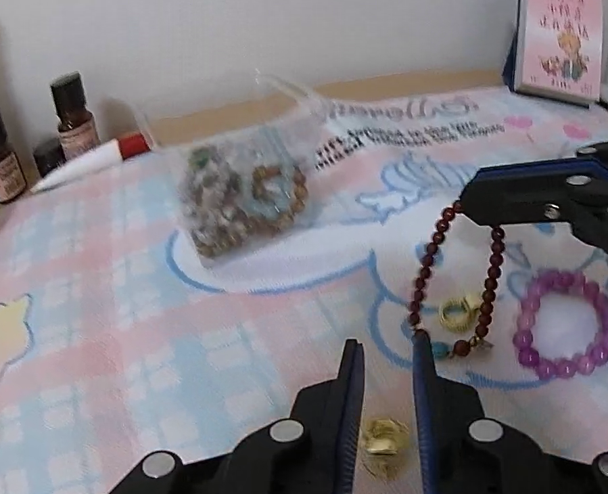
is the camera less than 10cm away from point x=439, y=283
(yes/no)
no
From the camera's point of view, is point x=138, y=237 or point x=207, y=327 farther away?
point x=138, y=237
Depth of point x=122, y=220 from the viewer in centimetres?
26.6
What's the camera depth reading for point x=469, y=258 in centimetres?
21.4
